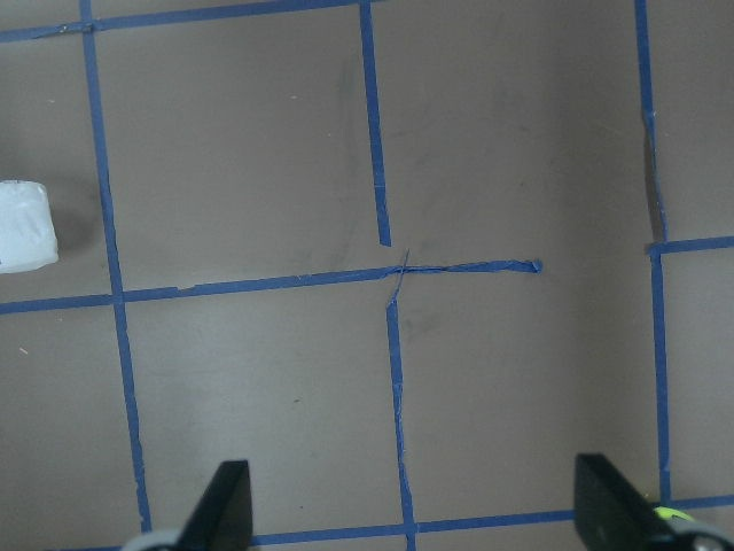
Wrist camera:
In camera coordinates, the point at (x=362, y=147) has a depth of 47 centimetres.
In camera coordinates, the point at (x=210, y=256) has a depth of 48 centimetres.
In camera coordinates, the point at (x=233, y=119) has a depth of 47 centimetres.
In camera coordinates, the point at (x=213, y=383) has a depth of 48 centimetres.
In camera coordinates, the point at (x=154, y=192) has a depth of 47 centimetres.
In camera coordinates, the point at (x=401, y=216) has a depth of 47 centimetres.
